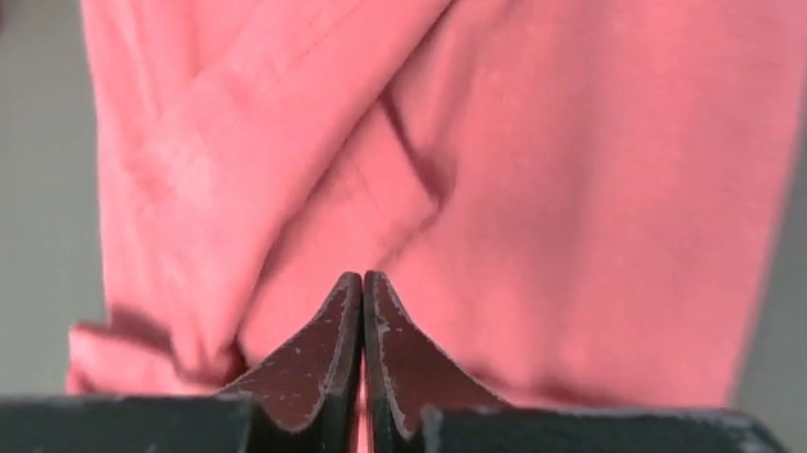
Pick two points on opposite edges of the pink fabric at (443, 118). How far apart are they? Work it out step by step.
Real size ~ 23.3 cm
Opposite edges: (98, 118), (801, 118)
Apparent size = 801 - 98 = 703 px
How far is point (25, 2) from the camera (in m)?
0.263
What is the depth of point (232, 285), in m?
0.193
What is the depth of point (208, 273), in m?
0.197
